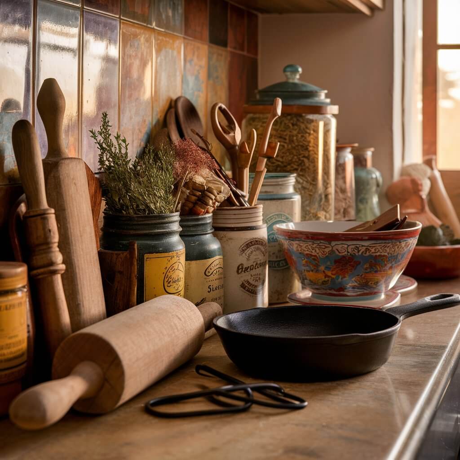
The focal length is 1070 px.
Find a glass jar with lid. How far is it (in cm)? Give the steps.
Position in the image: (300, 139)
Endpoints: (284, 68), (326, 218)
Size in pixels = sqrt((326 - 284)^2 + (218 - 68)^2) = 156 px
Physical size ≈ 23.2 cm
Depth = focal length * physical size / size in pixels = 1070 * 23.2 / 156 = 159.1 cm
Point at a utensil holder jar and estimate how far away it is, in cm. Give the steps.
Position in the image: (273, 215)
Endpoints: (279, 172), (280, 301)
Size in pixels = sqrt((280 - 279)^2 + (301 - 172)^2) = 129 px
Physical size ≈ 17.5 cm
Depth = focal length * physical size / size in pixels = 1070 * 17.5 / 129 = 145.2 cm
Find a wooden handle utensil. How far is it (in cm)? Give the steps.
Position in the image: (72, 214)
Endpoints: (48, 78), (90, 323)
Size in pixels = sqrt((90 - 48)^2 + (323 - 78)^2) = 249 px
Physical size ≈ 25.1 cm
Depth = focal length * physical size / size in pixels = 1070 * 25.1 / 249 = 107.9 cm
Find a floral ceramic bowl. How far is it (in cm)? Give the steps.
Position in the image: (346, 257)
Endpoints: (284, 253), (408, 260)
Size in pixels = sqrt((408 - 284)^2 + (260 - 253)^2) = 124 px
Physical size ≈ 15.8 cm
Depth = focal length * physical size / size in pixels = 1070 * 15.8 / 124 = 136.3 cm
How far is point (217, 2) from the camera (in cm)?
165.5
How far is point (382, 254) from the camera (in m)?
1.33
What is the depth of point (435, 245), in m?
1.62
